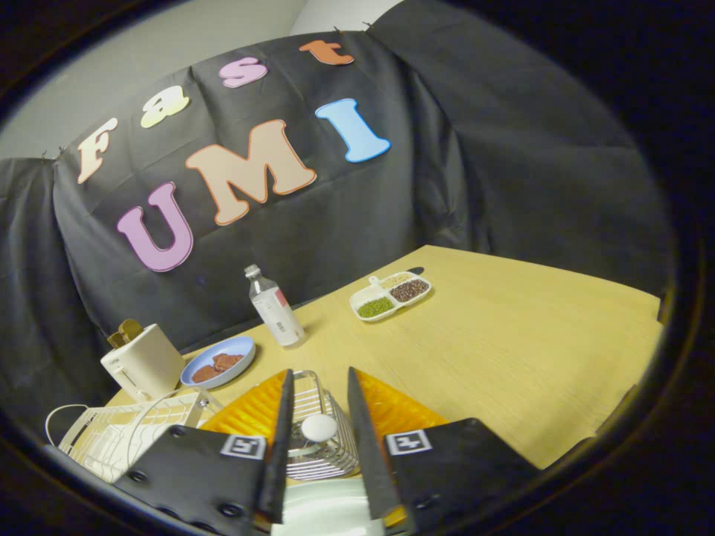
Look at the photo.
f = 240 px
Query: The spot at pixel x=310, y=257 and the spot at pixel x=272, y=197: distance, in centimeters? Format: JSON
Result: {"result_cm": 26.7}
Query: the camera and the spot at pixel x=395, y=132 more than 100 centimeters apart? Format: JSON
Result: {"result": false}
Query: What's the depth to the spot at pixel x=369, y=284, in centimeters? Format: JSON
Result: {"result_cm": 66.4}
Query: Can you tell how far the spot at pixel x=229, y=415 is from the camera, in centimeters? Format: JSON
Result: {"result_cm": 7.8}
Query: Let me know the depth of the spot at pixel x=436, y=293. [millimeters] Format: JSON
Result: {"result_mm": 469}
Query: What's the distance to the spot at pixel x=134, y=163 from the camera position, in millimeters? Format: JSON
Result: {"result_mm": 536}
